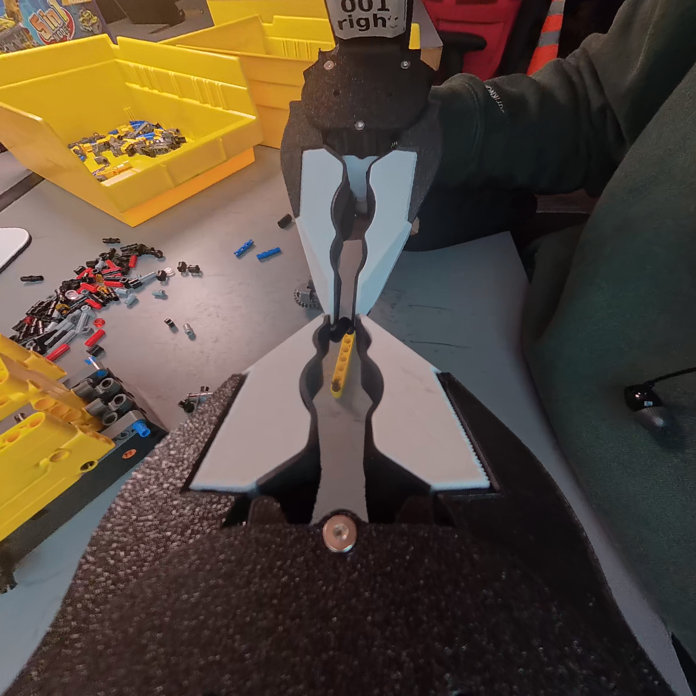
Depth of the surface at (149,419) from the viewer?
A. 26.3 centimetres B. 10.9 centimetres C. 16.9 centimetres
C

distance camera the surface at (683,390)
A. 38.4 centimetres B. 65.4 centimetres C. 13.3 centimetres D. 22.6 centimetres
C

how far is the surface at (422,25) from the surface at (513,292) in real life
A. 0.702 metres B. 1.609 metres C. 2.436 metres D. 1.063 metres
A

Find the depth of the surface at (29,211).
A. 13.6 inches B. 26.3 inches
A

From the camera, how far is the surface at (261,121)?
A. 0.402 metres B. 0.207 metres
A

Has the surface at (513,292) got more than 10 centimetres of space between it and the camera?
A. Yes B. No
A

